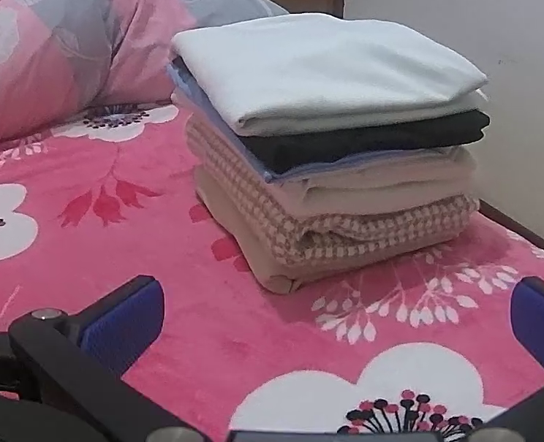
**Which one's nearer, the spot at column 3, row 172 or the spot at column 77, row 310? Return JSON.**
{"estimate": "spot at column 77, row 310"}

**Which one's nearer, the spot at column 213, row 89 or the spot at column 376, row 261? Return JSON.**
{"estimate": "spot at column 213, row 89"}

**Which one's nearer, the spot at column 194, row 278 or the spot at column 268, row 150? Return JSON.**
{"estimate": "spot at column 268, row 150"}

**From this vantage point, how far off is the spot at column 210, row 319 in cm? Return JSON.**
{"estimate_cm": 46.3}

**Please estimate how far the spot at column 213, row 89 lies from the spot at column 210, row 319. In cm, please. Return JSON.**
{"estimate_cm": 19.3}

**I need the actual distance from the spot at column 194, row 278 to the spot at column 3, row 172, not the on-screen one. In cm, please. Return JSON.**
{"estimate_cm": 38.3}

